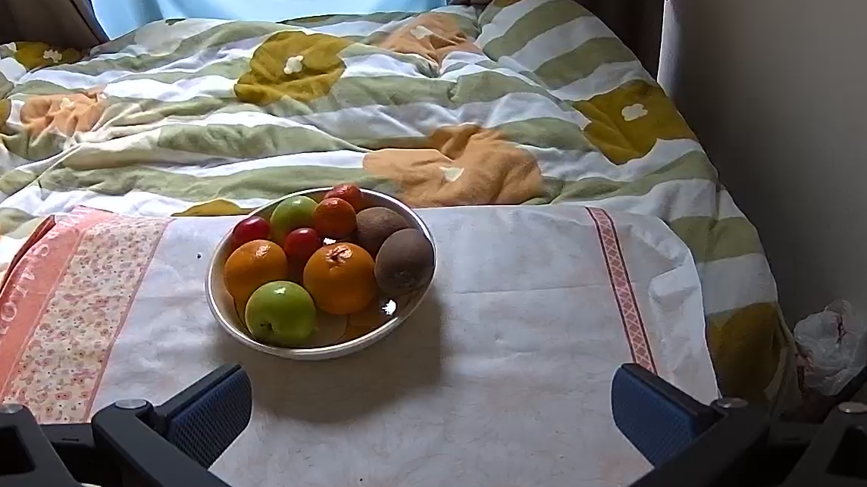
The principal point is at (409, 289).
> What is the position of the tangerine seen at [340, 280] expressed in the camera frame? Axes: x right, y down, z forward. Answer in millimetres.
(-67, 36, 442)
